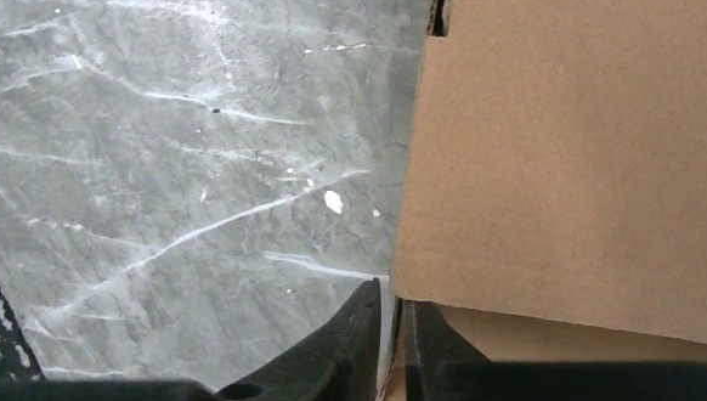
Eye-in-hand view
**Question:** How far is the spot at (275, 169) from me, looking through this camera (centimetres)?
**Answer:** Roughly 19 cm.

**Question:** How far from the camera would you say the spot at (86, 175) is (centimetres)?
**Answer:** Roughly 20 cm.

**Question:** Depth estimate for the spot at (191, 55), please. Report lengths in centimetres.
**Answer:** Roughly 18 cm.

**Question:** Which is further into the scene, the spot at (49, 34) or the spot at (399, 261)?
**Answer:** The spot at (49, 34).

